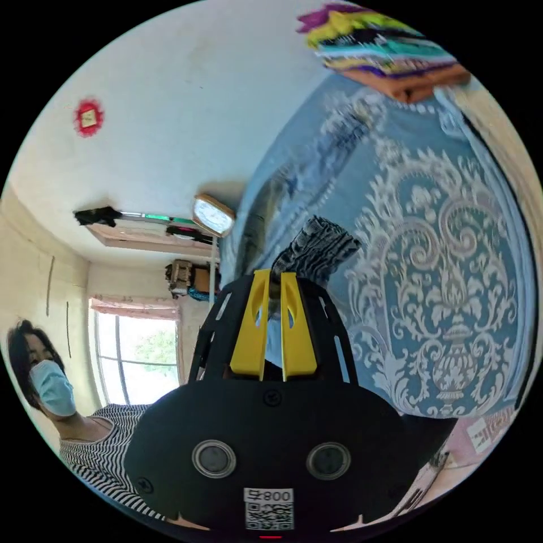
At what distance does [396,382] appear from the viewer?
180mm

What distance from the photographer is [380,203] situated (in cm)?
24.5

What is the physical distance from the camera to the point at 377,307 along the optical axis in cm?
24.8

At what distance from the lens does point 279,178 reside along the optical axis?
0.602m

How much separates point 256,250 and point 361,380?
636 mm

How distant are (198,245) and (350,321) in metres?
2.519

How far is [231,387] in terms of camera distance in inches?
1.84

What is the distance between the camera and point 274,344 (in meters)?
0.543

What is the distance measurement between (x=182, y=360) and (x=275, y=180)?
4.005m

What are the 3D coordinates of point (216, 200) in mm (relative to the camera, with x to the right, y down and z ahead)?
(-448, -580, 1095)

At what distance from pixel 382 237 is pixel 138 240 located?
111.01 inches

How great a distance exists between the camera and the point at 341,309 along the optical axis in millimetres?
321

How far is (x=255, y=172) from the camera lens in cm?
87.7

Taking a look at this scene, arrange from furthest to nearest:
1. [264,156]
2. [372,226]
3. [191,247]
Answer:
[191,247] > [264,156] > [372,226]

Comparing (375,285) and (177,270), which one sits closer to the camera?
(375,285)

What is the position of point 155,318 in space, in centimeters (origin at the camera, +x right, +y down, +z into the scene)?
(-259.6, 93.4, 282.8)

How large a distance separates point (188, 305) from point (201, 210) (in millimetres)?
2624

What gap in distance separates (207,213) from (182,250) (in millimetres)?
1428

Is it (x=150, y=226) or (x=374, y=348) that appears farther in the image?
(x=150, y=226)

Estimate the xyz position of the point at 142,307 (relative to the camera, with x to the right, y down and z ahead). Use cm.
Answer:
(-287.2, 69.7, 271.4)

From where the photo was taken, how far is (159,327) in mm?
3002

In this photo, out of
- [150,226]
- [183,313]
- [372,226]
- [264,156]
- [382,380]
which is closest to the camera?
[382,380]

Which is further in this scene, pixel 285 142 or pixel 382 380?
pixel 285 142
